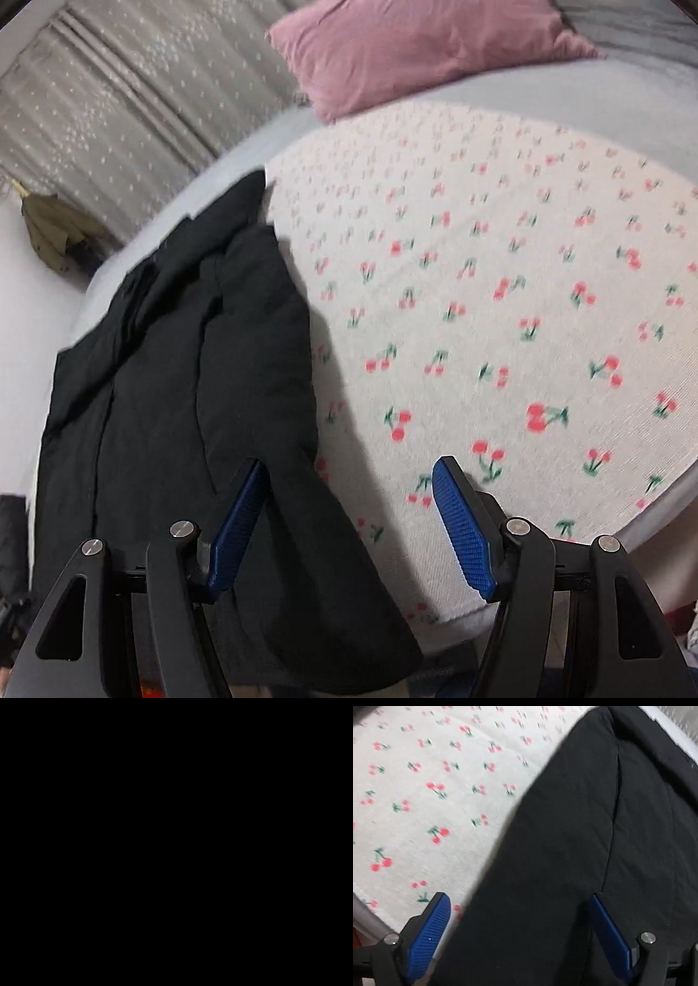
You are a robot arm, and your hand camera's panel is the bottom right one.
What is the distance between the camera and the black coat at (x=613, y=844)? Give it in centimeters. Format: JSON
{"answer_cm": 16.4}
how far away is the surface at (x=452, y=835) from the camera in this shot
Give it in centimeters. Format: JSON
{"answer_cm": 13.4}
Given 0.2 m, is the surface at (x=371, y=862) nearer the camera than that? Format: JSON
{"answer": true}
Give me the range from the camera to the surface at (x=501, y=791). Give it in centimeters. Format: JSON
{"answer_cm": 16.5}
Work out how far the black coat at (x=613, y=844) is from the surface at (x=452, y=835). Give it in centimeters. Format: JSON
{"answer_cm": 12.5}
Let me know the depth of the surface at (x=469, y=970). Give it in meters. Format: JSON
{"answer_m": 0.098}
